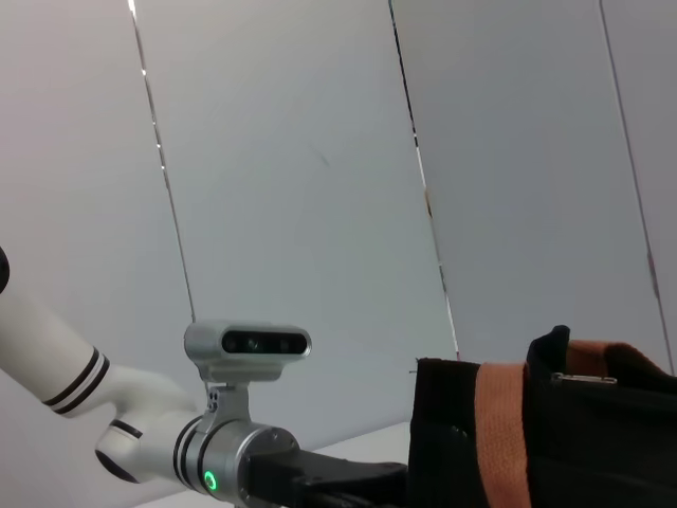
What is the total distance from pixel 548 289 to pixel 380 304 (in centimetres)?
26.9

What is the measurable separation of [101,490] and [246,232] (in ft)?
1.26

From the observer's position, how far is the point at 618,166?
0.68 m

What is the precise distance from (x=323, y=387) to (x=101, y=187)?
16.38 inches

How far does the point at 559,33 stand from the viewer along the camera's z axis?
0.71 meters

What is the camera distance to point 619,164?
676mm

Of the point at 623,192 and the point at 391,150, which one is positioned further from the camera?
the point at 391,150

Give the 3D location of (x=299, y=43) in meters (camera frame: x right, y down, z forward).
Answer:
(-0.065, -0.300, 0.911)

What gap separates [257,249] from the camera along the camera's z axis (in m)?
0.91

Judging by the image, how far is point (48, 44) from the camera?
2.683ft

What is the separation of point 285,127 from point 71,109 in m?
0.28

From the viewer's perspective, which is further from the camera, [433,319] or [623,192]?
[433,319]

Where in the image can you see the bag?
(529, 455)

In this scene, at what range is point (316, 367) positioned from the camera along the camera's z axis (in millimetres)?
942

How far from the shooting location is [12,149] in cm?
80.2

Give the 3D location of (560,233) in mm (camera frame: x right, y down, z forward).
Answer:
(252, -26, 757)

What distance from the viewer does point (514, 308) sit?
84.3 centimetres
